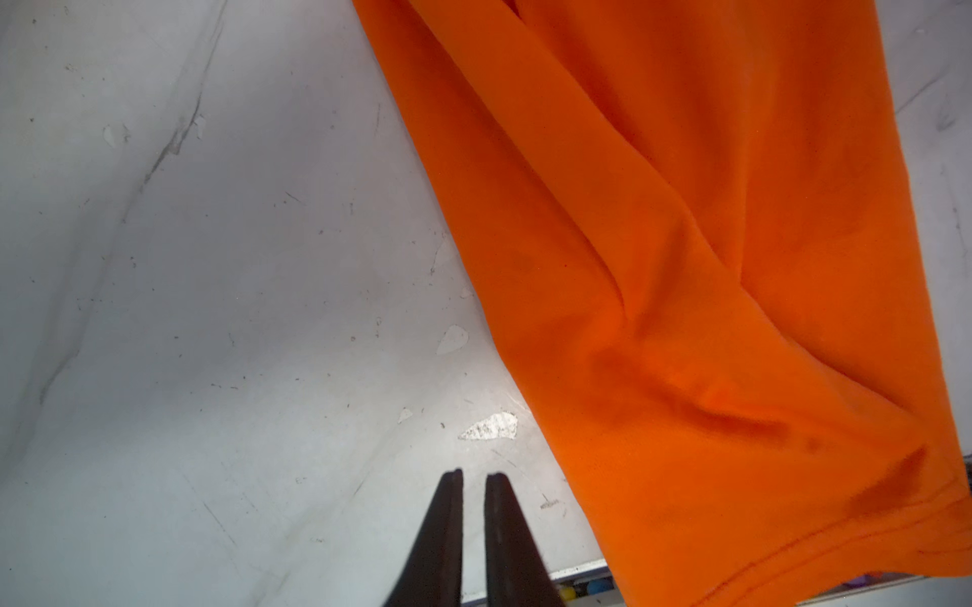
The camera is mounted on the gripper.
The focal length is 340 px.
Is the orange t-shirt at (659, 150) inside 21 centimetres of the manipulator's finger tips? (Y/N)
Y
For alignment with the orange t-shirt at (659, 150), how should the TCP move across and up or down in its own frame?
right by 6.8 centimetres / up by 7.7 centimetres
